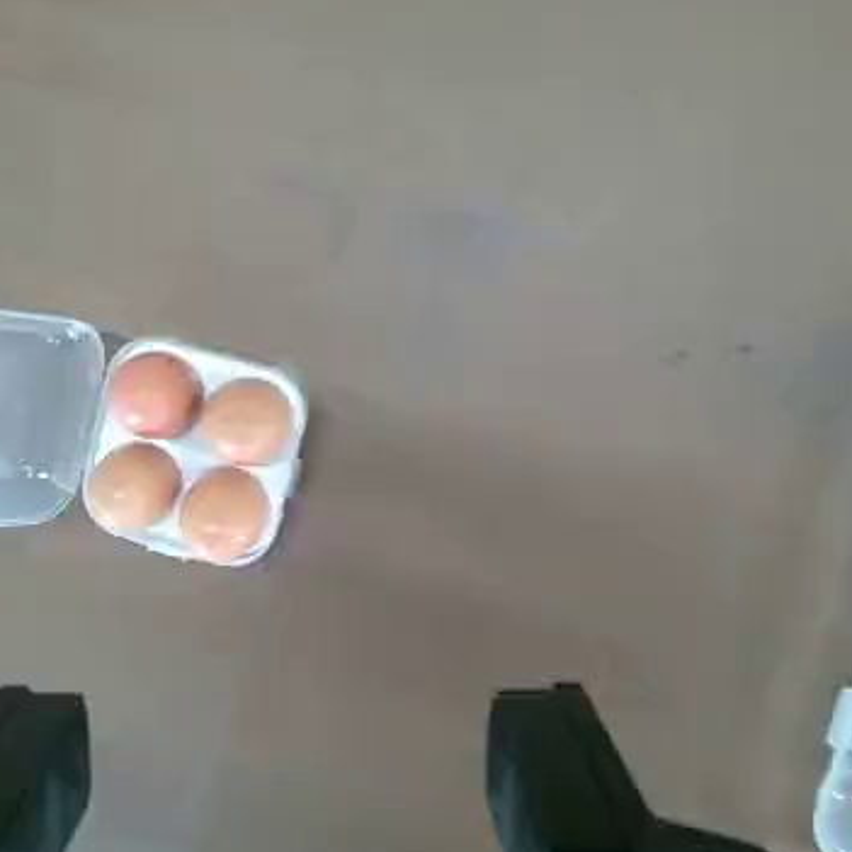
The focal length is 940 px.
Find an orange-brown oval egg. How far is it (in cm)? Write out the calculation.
Position in the image: (246, 418)
Opposite edges: (219, 390), (282, 453)
Size in pixels = √((282 - 219)² + (453 - 390)²) = 89 px
Physical size ≈ 4.4 cm
Distance from the camera = focal length × physical size / size in pixels = 940 × 4.4 / 89 = 46.5 cm
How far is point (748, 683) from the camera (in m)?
0.490
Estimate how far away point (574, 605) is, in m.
0.493
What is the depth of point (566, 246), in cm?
47.2
